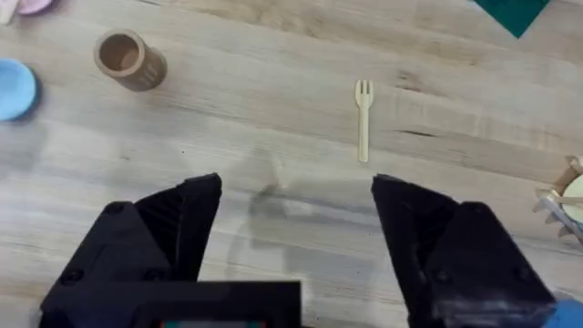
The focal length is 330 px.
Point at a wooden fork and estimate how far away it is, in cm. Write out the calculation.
Location: (363, 118)
Edge pixels: (364, 80), (364, 162)
Apparent span = 162 - 80 = 82 px
Physical span ~ 11.3 cm
Depth = focal length * physical span / apparent span = 330 * 11.3 / 82 = 45.5 cm
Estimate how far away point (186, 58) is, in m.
0.442
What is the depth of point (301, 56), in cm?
45.4
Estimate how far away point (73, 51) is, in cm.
43.2
